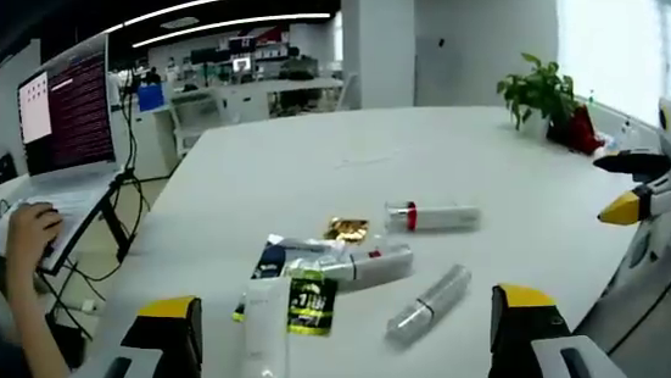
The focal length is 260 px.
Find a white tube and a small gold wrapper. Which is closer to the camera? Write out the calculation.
White tube: pixel (263, 371), depth ≈ 17.6 cm
Small gold wrapper: pixel (350, 231), depth ≈ 40.9 cm
Comparison: 17.6 < 40.9
Closer: white tube
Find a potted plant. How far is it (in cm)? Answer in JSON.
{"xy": [542, 93], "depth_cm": 73.6}
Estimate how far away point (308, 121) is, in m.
1.079
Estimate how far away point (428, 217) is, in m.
0.391
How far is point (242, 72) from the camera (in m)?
4.501
